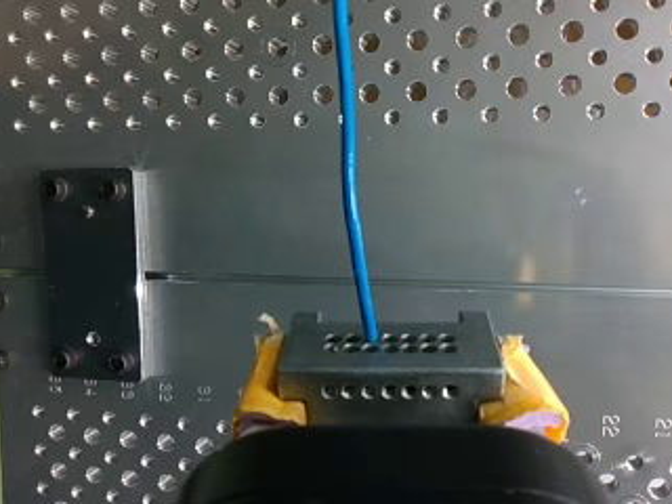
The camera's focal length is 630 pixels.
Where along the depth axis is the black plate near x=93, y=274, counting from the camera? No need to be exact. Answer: About 30 cm
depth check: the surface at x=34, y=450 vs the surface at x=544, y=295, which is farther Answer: The surface at x=34, y=450
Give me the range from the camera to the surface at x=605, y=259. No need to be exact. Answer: About 24 cm
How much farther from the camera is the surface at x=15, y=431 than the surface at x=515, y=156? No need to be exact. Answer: About 8 cm
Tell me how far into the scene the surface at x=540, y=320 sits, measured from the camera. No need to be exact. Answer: About 25 cm
